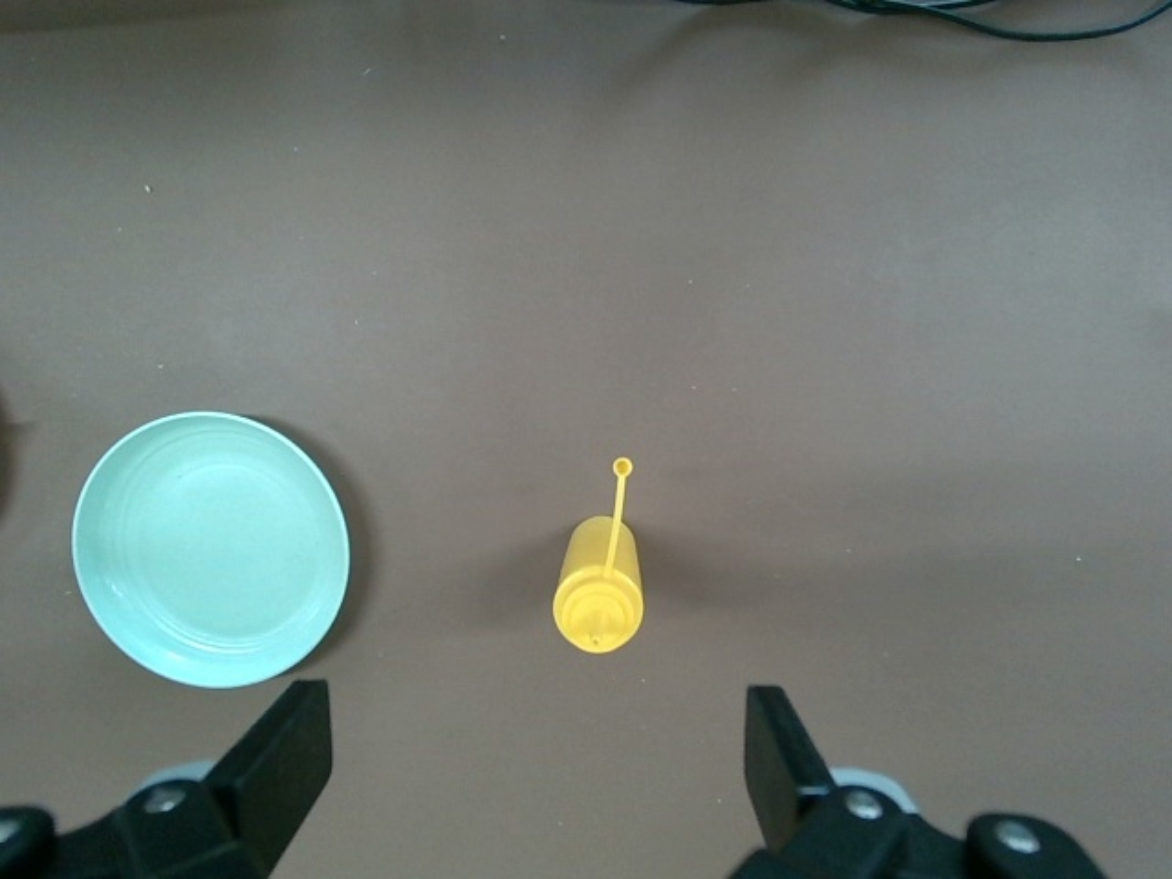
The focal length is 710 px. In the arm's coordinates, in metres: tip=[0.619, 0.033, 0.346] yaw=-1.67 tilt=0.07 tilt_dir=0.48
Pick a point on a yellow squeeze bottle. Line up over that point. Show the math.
Yellow squeeze bottle: at (599, 586)
Spot straight below the gripper: (589, 497)
Error right in the image ≈ 0.010 m
Error up in the image ≈ -0.026 m
Image right, in the arm's axes = (cos(yaw), sin(yaw)) = (cos(-1.67), sin(-1.67)) = (-0.099, -0.995)
Image up, in the arm's axes = (-sin(yaw), cos(yaw)) = (0.995, -0.099)
Move = error right × image right + error up × image up = 0.010 × (-0.099, -0.995) + (-0.026) × (0.995, -0.099) = (-0.027, -0.007) m
New position = tip + move = (0.619, 0.033) + (-0.027, -0.007) = (0.592, 0.026) m
Length of the move = √((-0.027)² + (-0.007)²) = 0.028 m
Lined up to begin with (within 0.02 m)? 0.028 ≥ 0.02, so no
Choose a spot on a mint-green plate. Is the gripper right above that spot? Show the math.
Mint-green plate: at (209, 530)
Spot straight below the gripper: (589, 497)
Error right in the image ≈ -0.278 m
Error up in the image ≈ -0.022 m
Image right, in the arm's axes = (cos(yaw), sin(yaw)) = (cos(-1.67), sin(-1.67)) = (-0.099, -0.995)
Image up, in the arm's axes = (-sin(yaw), cos(yaw)) = (0.995, -0.099)
Move = error right × image right + error up × image up = -0.278 × (-0.099, -0.995) + (-0.022) × (0.995, -0.099) = (0.006, 0.279) m
New position = tip + move = (0.619, 0.033) + (0.006, 0.279) = (0.625, 0.312) m
Length of the move = √(0.006² + 0.279²) = 0.279 m
Lined up (within 0.02 m)? 0.279 ≥ 0.02, so no
